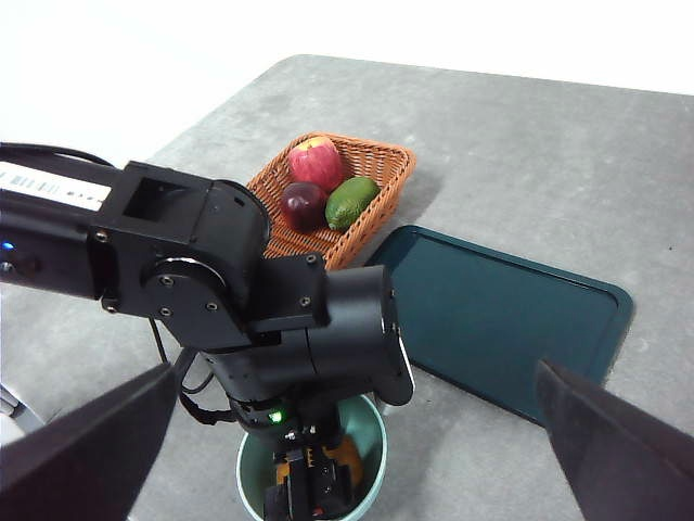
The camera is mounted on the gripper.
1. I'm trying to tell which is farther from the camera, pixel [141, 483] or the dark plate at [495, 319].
dark plate at [495, 319]
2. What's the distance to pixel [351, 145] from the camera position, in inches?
25.5
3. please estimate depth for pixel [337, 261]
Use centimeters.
52.4
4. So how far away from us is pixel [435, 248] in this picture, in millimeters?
566
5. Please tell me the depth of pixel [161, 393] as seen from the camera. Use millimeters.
113
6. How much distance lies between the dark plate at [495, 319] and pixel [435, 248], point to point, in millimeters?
119
